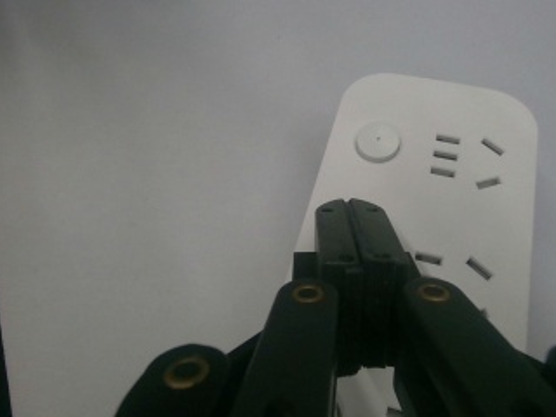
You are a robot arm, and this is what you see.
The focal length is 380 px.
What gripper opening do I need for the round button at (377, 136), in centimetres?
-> 1.4 cm.
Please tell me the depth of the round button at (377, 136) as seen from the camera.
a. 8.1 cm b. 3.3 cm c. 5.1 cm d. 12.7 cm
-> d. 12.7 cm
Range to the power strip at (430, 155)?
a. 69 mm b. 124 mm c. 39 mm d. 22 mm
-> b. 124 mm
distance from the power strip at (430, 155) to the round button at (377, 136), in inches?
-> 0.7 in.
